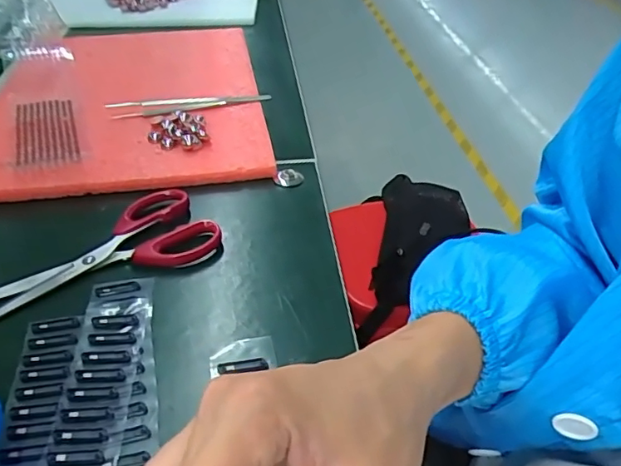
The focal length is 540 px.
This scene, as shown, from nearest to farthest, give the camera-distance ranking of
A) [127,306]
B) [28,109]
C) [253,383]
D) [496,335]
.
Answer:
[253,383] < [496,335] < [127,306] < [28,109]

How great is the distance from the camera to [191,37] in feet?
2.238

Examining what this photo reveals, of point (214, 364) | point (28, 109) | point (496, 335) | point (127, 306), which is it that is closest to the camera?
point (496, 335)

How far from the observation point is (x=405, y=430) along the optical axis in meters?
0.213

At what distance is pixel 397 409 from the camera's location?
0.214 m

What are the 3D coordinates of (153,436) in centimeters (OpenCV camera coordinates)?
(-7.8, 10.1, 26.6)

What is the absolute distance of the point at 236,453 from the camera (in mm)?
178

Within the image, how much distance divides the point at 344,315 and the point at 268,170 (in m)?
0.161

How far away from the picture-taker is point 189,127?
1.557ft

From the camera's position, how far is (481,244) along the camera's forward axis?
30.0 centimetres

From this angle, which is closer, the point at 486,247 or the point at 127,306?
the point at 486,247

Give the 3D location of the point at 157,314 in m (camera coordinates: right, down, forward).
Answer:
(-0.093, 0.049, 0.328)

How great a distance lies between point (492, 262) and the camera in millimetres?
285

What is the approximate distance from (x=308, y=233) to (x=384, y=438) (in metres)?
0.208

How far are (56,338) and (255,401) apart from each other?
0.180 m

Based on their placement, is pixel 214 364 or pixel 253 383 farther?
pixel 214 364

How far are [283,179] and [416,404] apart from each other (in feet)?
0.832

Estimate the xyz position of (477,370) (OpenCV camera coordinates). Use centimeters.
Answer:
(8.4, 6.9, 27.3)

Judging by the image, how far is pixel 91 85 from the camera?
557 millimetres

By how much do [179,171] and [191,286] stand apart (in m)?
0.121

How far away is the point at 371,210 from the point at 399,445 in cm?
72.4

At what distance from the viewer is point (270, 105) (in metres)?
0.534

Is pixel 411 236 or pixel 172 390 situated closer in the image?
pixel 172 390
